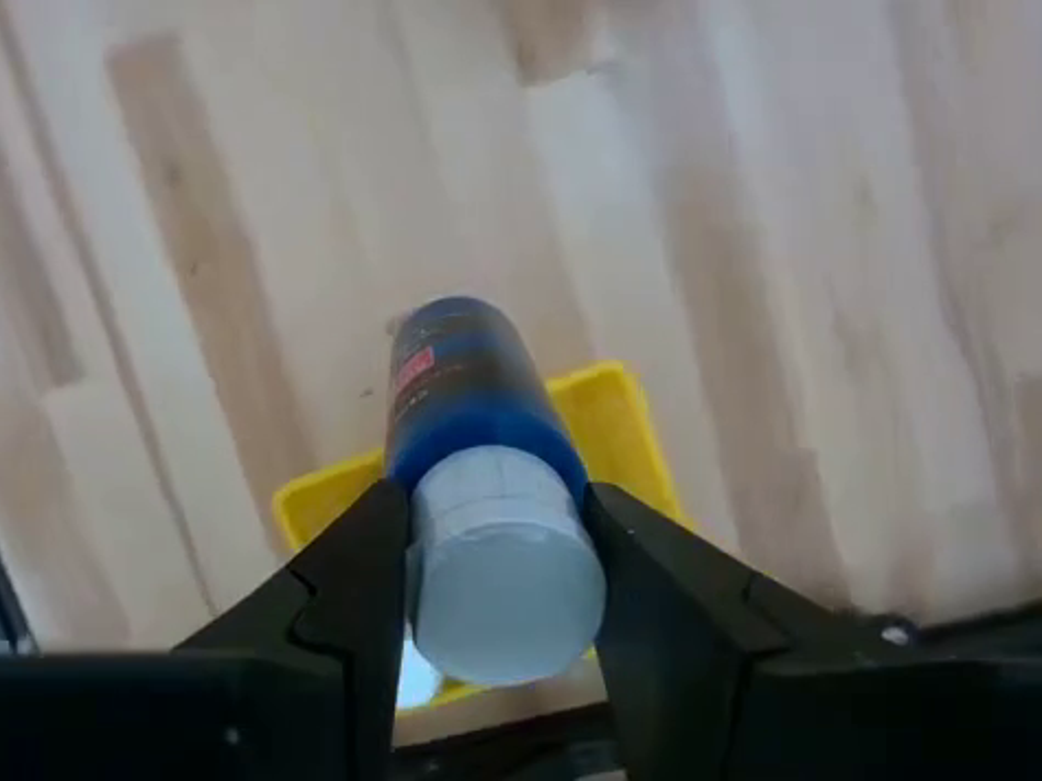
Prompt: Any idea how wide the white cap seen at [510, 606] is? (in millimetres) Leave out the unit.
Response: 23

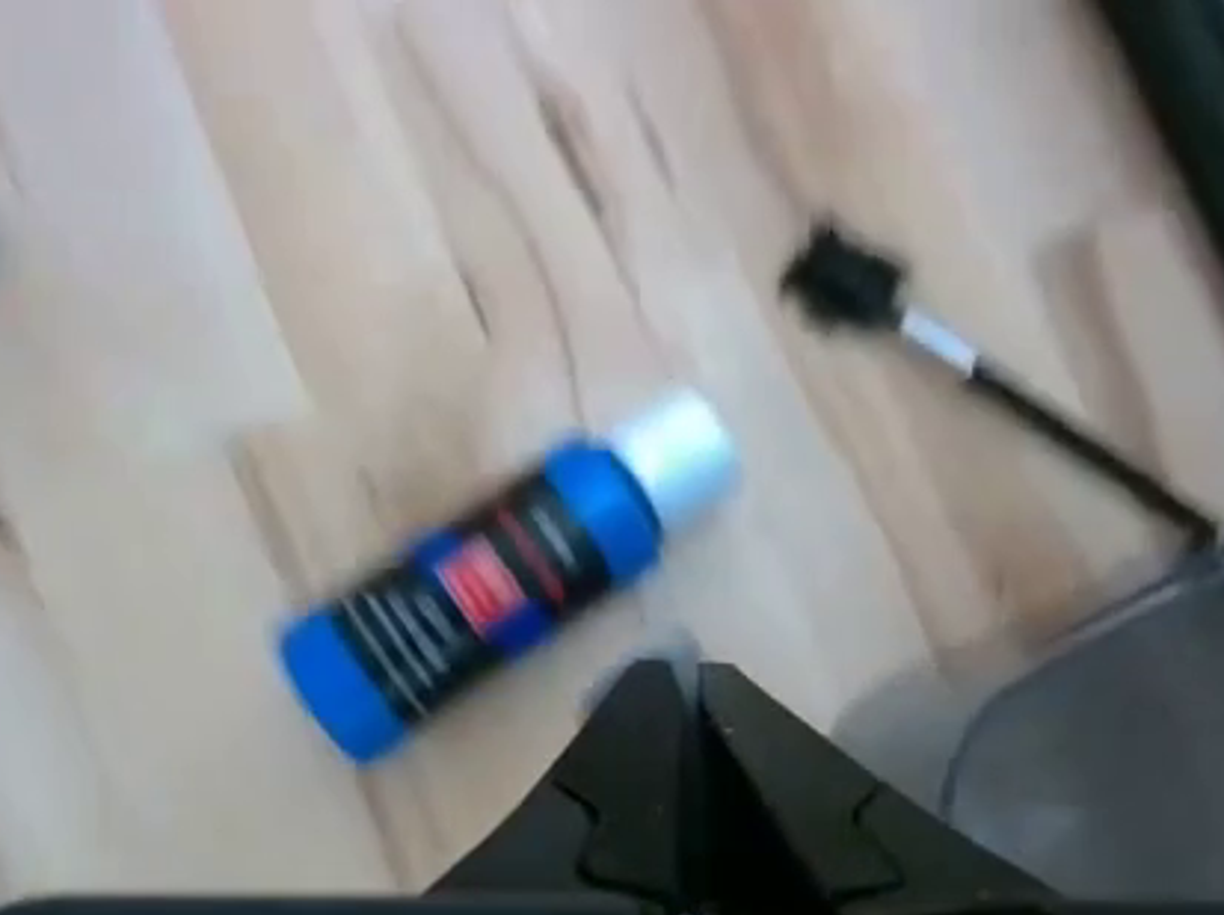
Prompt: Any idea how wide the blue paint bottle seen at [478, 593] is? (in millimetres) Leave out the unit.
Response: 29

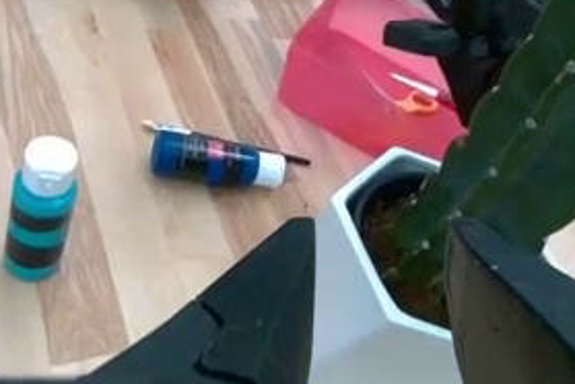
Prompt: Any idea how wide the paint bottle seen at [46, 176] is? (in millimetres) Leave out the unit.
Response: 32

